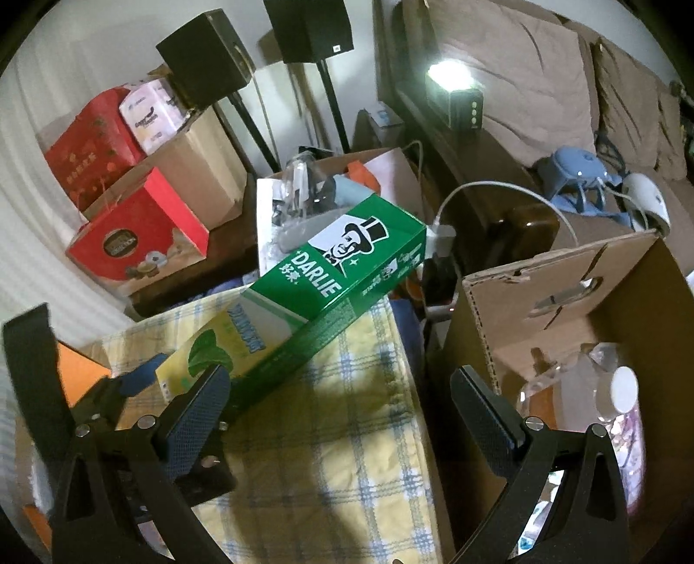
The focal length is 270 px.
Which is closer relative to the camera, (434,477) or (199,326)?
(434,477)

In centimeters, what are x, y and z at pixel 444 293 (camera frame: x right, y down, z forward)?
(13.8, 0.7, 33.6)

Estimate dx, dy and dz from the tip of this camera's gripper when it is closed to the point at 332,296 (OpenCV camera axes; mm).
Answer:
(-6, -31, 39)

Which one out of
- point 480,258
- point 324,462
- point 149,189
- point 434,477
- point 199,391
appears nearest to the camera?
point 199,391

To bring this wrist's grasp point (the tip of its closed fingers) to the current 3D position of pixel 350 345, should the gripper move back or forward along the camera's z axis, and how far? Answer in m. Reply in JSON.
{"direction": "forward", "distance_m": 0.063}

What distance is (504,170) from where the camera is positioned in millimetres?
290

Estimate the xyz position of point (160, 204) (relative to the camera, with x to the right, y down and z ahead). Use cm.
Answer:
(-35.6, -16.5, 42.1)

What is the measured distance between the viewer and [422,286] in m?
0.340

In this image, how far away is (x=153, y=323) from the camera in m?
0.254

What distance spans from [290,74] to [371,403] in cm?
89.9

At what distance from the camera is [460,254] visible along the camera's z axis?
0.377 metres

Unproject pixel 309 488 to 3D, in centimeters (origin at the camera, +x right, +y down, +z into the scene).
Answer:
(-2.1, 13.5, 14.2)

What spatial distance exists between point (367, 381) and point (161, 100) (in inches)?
25.40

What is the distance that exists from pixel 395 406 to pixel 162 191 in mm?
560

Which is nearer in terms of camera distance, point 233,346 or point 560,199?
point 233,346

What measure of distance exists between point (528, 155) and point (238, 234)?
0.731 meters

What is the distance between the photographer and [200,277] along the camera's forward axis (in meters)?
0.569

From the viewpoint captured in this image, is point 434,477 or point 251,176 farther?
point 251,176

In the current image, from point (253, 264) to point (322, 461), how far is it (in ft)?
1.668

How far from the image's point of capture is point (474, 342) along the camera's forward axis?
12.7cm

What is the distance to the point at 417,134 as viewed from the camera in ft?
1.708

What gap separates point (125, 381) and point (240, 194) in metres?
0.591

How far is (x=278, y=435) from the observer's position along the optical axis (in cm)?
16.7

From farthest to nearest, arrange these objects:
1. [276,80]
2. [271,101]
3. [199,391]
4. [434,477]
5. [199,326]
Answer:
[271,101] > [276,80] > [199,326] > [434,477] > [199,391]

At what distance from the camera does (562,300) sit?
0.180 meters

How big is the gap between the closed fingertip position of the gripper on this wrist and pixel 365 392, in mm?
57

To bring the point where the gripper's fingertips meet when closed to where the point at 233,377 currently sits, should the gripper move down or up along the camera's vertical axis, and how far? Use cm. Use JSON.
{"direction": "down", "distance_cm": 2.1}
